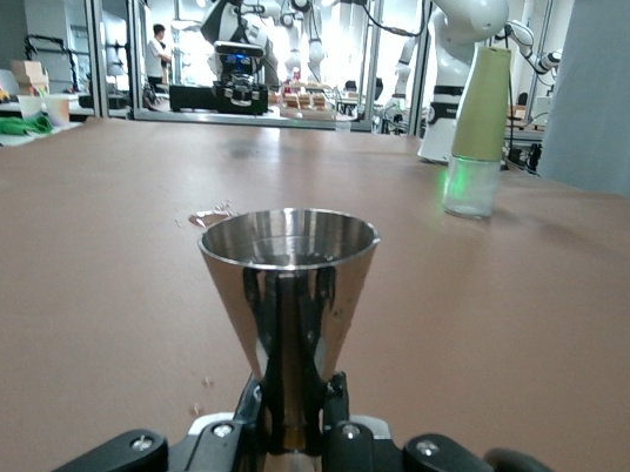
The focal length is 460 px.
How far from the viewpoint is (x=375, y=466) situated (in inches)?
4.10

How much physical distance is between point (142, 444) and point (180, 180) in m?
0.699

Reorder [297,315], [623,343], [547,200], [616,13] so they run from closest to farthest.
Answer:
1. [297,315]
2. [623,343]
3. [547,200]
4. [616,13]

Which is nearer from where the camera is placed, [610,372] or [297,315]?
[297,315]

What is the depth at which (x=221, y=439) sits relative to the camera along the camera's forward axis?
11.5cm

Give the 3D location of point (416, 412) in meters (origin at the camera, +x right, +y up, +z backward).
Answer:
(0.056, -0.097, -0.246)

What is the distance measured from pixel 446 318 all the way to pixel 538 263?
196 mm

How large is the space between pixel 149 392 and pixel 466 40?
1.064 meters

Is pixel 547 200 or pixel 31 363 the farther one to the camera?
pixel 547 200

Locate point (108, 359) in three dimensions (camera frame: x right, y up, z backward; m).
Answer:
(-0.125, -0.075, -0.276)

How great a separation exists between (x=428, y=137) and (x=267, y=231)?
1.090 m

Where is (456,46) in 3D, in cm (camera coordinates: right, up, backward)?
(33.8, 45.3, -107.9)

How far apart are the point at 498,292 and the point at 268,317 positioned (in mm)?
347

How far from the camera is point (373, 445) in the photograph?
0.372ft

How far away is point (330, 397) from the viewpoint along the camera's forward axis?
0.139m

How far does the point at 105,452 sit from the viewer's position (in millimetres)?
108

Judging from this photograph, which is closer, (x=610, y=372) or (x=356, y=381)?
(x=356, y=381)

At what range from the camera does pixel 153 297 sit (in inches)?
14.08

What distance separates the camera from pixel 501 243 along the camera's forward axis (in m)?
0.549

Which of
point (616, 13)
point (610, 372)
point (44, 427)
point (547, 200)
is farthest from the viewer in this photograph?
point (616, 13)

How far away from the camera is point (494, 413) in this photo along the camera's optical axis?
0.815 feet

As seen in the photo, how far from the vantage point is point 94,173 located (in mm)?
787
